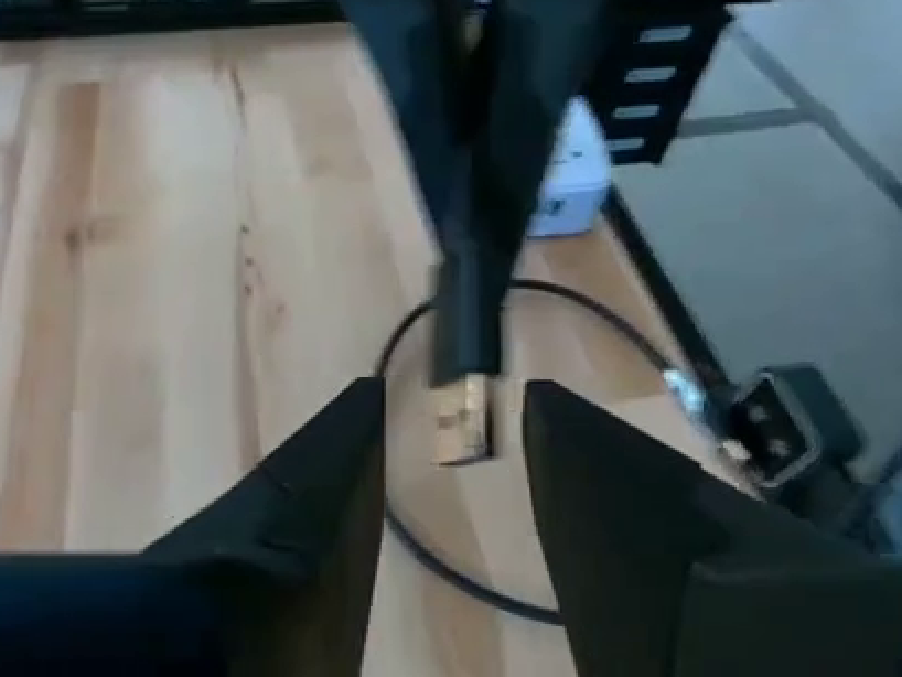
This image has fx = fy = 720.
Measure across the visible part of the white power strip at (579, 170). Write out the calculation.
Real size ≈ 7.8 cm
Edges: (561, 234), (595, 119)
Size in pixels = √((595 - 561)² + (234 - 119)²) = 120 px
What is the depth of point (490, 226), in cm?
12.7
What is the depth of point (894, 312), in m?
1.484
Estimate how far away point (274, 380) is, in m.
0.366
